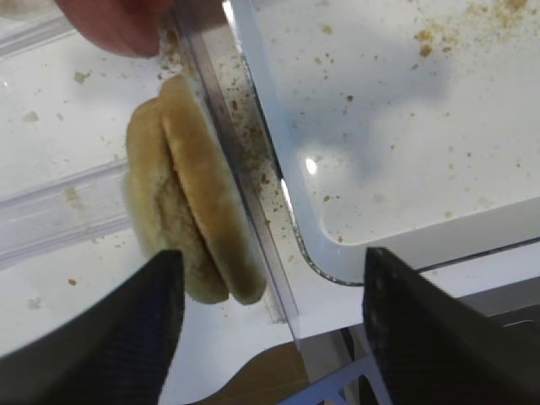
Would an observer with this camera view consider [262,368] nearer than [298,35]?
No

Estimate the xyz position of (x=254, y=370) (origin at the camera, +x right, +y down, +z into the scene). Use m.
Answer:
(-0.010, 0.117, 0.259)

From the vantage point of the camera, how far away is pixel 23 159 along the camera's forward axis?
21.9 centimetres

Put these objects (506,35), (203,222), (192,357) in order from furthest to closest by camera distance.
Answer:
(192,357) > (506,35) > (203,222)

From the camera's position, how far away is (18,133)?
8.47 inches

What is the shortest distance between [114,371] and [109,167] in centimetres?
16.4

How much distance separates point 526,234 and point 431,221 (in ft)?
0.143

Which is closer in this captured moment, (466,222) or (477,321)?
(477,321)

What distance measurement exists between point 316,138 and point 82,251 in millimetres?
146

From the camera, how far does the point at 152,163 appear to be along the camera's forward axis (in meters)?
0.133

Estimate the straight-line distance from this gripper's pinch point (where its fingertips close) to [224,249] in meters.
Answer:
0.017

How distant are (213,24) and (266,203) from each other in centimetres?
9.5

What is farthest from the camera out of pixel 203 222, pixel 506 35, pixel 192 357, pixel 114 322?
pixel 192 357

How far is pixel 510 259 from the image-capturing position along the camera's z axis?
0.233 metres

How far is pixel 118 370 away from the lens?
0.244 feet

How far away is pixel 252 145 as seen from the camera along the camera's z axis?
21.6cm

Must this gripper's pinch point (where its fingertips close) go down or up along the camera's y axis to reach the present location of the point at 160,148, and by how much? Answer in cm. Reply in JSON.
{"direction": "up", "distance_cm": 3.9}

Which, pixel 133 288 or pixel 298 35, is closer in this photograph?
pixel 133 288

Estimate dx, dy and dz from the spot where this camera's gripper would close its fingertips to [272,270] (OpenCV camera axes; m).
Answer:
(0.000, 0.022, 0.117)

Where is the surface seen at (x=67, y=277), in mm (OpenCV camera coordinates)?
(-117, 54, 240)

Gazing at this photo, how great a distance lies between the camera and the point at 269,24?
0.196m

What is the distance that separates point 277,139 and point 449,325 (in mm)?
144

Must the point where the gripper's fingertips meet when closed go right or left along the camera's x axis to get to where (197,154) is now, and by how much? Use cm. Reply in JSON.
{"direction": "left", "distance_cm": 2.2}

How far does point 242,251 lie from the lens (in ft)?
0.405

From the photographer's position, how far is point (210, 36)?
20.0 cm

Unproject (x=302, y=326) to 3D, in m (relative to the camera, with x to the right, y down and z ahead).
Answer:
(0.019, 0.086, 0.249)

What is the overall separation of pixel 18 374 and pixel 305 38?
6.93 inches
